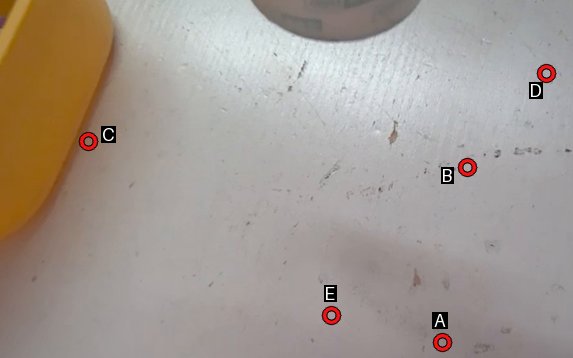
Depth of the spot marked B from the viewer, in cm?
18.5 cm
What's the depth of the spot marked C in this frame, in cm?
23.2 cm
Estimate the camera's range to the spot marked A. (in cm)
16.9 cm
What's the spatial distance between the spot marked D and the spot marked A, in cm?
12.5 cm
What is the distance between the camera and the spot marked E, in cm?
18.2 cm
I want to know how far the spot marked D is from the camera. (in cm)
18.8 cm
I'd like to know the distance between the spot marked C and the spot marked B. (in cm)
18.6 cm
